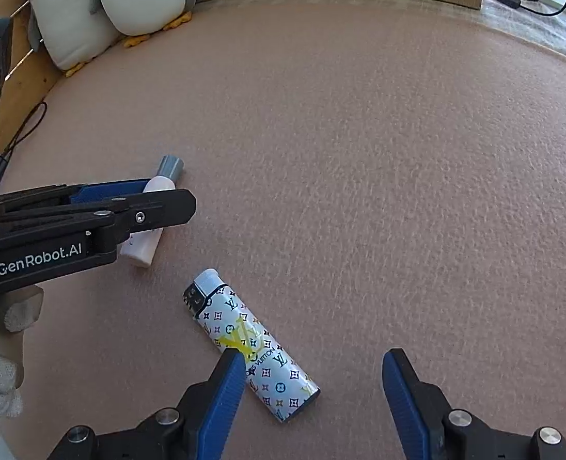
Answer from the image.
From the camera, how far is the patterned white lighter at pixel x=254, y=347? ~13.1 cm
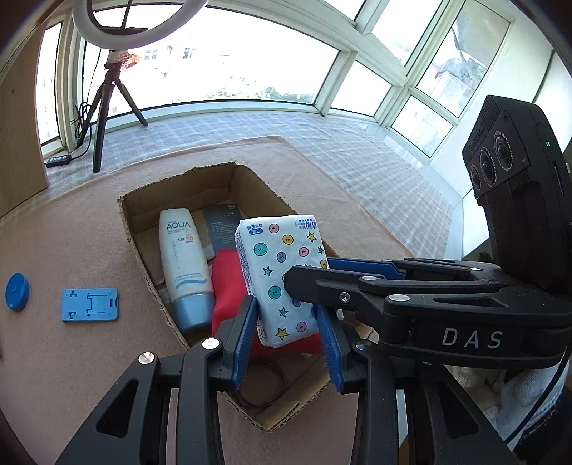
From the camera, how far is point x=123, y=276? ~19.2 cm
